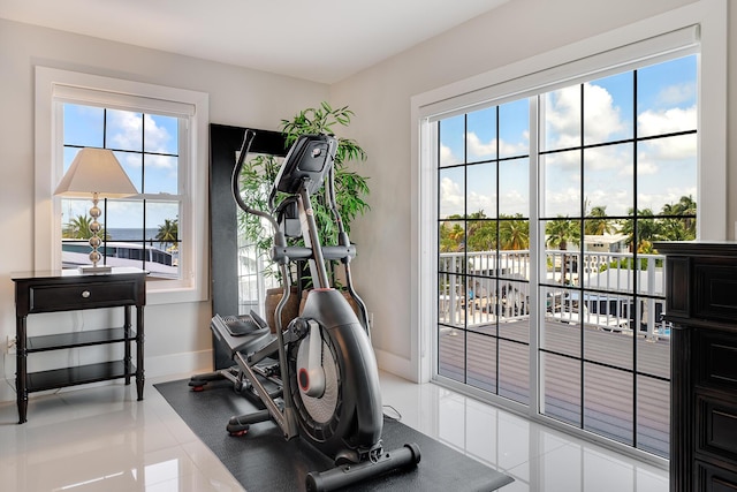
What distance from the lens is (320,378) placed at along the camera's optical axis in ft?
7.90

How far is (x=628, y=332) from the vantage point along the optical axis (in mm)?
3131

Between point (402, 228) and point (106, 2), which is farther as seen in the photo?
point (402, 228)

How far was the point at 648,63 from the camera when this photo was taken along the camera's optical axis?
2.40 m

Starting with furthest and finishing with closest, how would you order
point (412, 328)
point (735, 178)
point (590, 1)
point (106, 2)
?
point (412, 328)
point (106, 2)
point (590, 1)
point (735, 178)

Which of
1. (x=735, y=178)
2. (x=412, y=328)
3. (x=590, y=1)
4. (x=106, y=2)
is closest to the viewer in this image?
(x=735, y=178)

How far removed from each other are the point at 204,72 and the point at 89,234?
1.60m

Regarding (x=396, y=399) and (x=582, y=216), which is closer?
(x=582, y=216)

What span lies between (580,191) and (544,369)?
3.57 ft

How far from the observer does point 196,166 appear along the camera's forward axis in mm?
4082

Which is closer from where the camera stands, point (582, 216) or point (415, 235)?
point (582, 216)

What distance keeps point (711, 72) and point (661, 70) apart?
453 mm

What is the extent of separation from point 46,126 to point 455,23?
9.63ft

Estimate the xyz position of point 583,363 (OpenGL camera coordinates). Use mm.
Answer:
(1228, -671, -2818)

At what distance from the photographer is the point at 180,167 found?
4086mm

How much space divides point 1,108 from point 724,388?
4.26 m

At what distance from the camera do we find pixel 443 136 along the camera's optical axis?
375 centimetres

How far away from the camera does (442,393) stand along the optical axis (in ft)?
11.6

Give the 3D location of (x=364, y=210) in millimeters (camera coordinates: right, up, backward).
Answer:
(-36, 314, -4344)

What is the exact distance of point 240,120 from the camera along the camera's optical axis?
4285mm

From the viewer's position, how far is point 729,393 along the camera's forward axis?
163cm

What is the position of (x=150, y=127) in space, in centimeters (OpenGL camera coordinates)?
(-175, 95, -395)

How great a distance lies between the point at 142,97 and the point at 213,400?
235 centimetres
